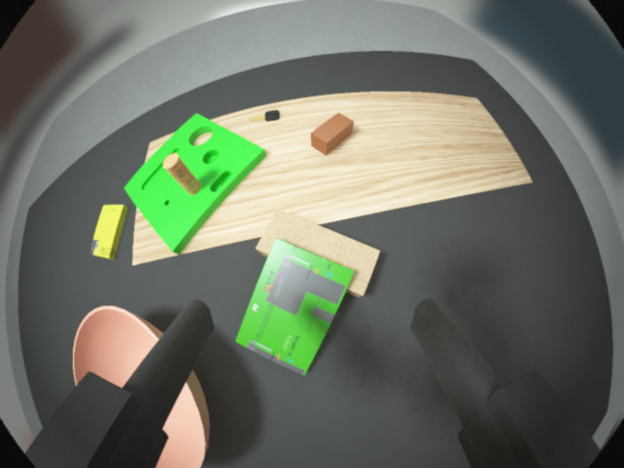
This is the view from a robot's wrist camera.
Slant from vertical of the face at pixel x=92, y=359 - 23 degrees
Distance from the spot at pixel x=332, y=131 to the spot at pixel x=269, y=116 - 11 cm
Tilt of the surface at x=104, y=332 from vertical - 28 degrees
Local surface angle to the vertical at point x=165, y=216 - 90 degrees
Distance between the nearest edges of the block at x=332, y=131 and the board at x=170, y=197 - 6 cm
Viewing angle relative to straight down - 19 degrees
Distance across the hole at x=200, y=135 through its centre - 4 cm
